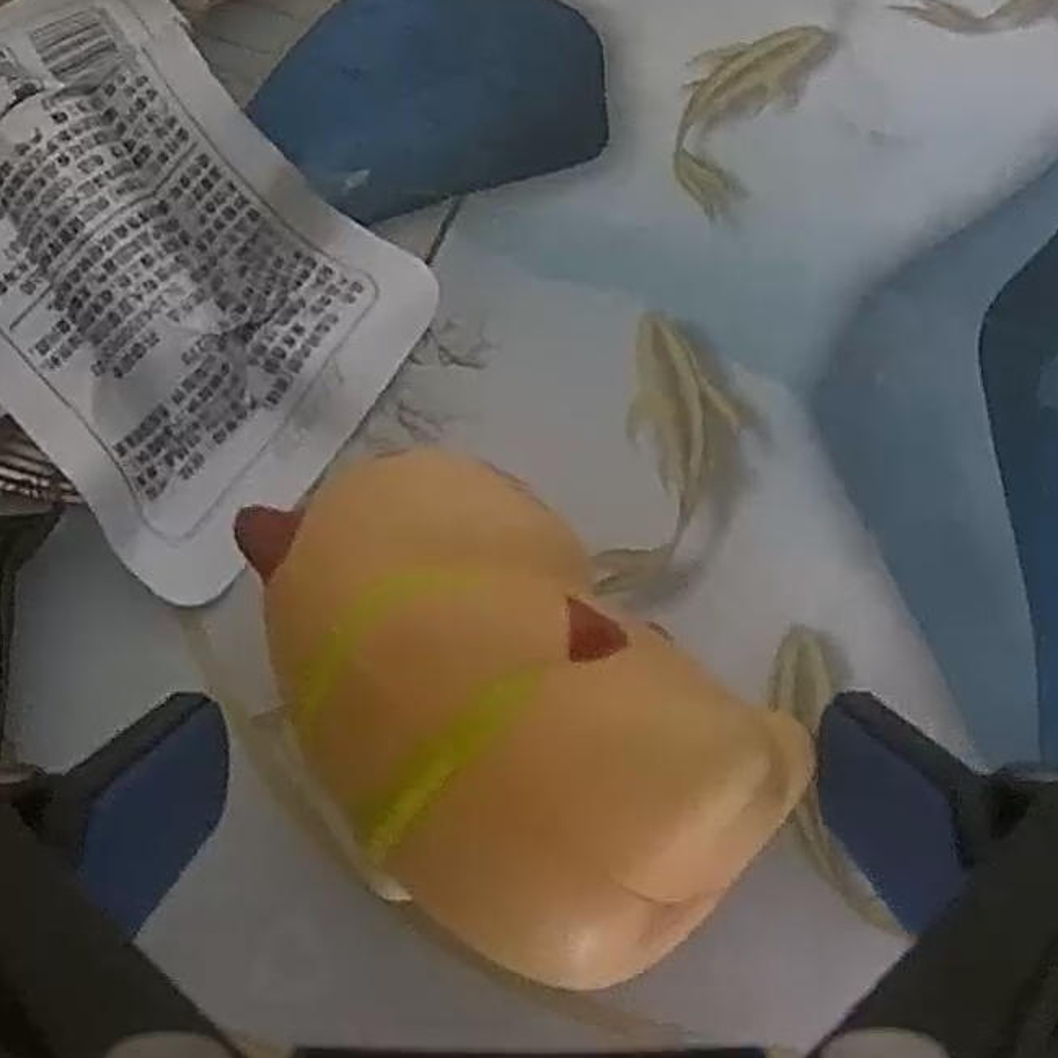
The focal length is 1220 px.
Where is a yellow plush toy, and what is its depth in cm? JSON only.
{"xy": [525, 755], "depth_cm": 11.6}
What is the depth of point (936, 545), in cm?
18.0
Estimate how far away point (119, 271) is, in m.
0.183
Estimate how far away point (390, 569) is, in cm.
13.3
